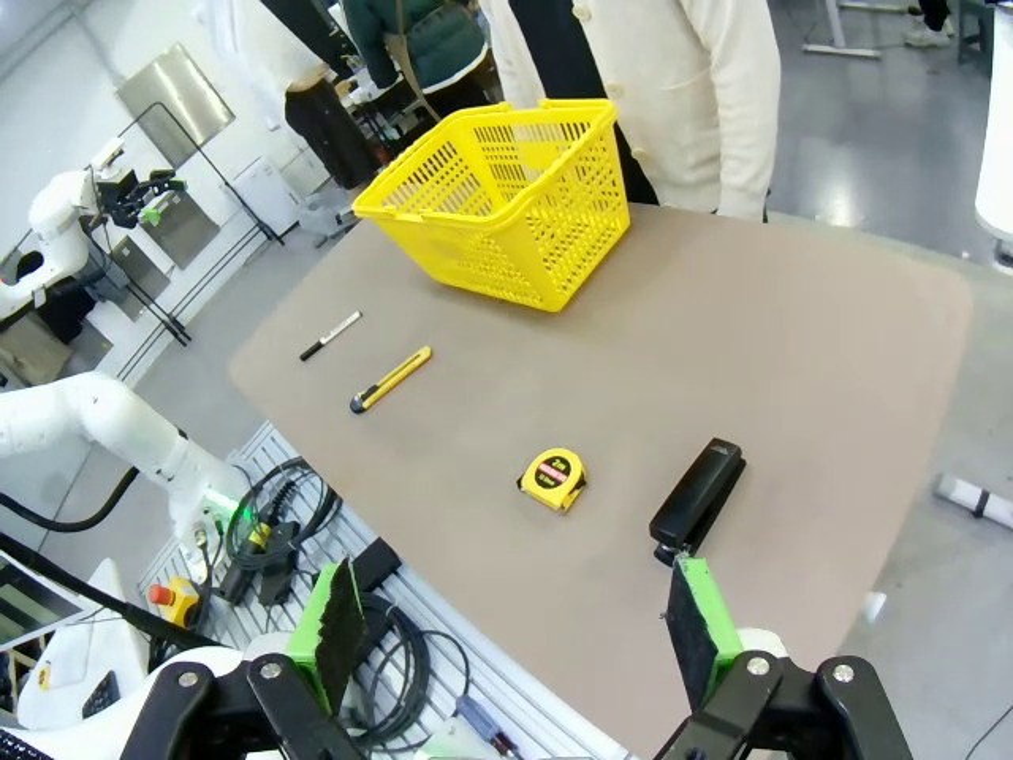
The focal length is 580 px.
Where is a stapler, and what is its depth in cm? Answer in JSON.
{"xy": [697, 493], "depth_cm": 46.4}
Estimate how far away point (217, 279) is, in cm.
415.2
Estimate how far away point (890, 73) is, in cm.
219.2
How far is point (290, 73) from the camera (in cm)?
235.2
